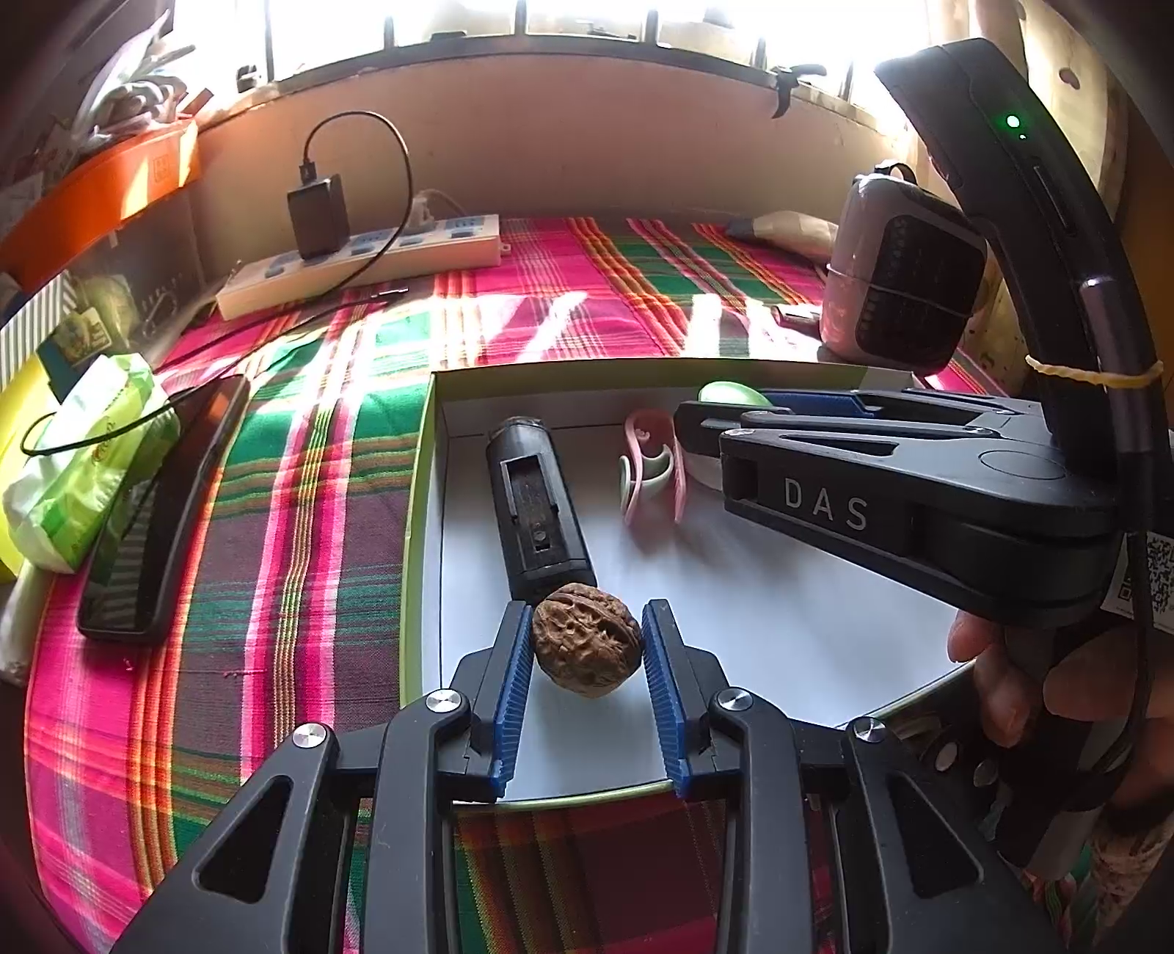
To end up at the walnut, should the box located at (825, 637) be nudged left or right?
Options: right | left
Answer:
left
Quick one: the walnut wider than 5 cm?
Options: No | Yes
Answer:
No
Should the dark phone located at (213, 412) go down or up in the frame in order to reach the walnut?
Options: down | up
Answer:
down
